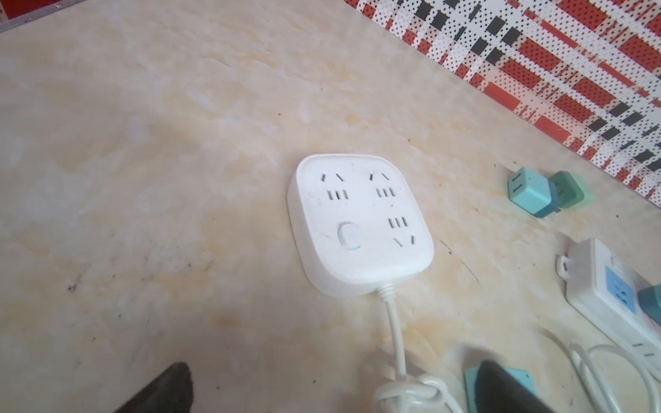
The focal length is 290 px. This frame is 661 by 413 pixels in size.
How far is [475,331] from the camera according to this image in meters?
0.227

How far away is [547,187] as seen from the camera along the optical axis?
0.334 metres

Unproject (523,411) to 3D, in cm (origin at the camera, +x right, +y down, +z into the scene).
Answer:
(4.8, 4.8, 7.1)

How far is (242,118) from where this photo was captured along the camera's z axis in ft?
0.826

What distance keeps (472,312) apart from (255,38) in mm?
328

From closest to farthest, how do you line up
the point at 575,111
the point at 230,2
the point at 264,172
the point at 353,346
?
the point at 353,346 → the point at 264,172 → the point at 230,2 → the point at 575,111

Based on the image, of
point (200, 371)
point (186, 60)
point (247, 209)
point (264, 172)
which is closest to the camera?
point (200, 371)

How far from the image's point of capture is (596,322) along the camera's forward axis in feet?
0.912

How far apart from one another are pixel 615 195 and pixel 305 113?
0.519 metres

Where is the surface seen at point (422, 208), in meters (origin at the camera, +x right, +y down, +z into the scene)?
(0.088, 0.002, 0.277)

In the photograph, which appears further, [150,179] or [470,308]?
[470,308]

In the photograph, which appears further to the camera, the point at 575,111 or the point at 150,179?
the point at 575,111

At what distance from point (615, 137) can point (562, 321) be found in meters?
0.447

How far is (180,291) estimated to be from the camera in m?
0.166

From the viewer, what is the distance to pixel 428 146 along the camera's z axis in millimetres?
336

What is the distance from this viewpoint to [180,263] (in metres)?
0.173

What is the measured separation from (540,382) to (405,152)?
22.1cm

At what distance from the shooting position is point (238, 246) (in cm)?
19.2

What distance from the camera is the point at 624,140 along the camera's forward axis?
0.521m

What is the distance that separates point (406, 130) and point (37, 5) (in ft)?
1.261

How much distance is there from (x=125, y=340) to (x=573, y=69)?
0.651 meters

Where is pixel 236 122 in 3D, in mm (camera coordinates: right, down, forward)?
(-79, -66, 247)

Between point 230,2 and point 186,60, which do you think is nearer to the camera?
point 186,60
